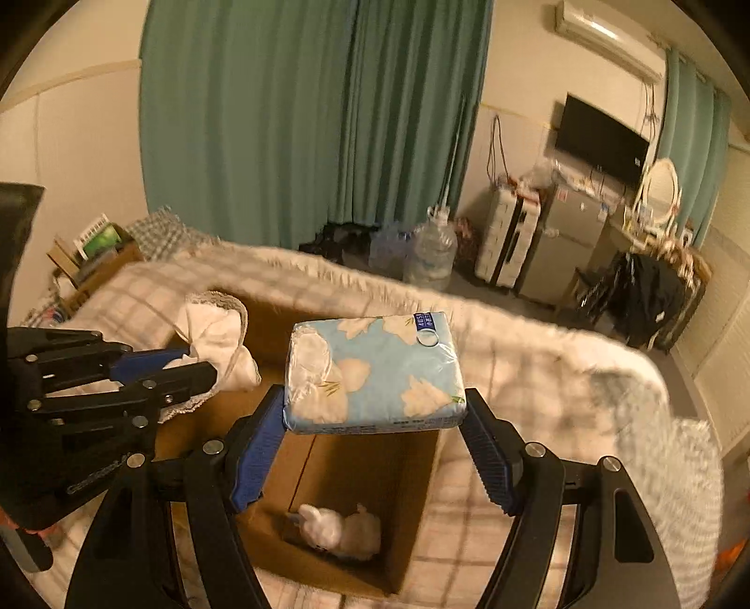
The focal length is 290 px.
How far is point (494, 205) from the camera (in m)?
1.536
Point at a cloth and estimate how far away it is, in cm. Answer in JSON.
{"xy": [220, 337], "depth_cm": 15.9}
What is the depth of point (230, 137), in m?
0.901
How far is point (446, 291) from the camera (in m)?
1.713
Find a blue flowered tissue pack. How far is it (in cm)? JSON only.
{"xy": [375, 370], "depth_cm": 11.3}
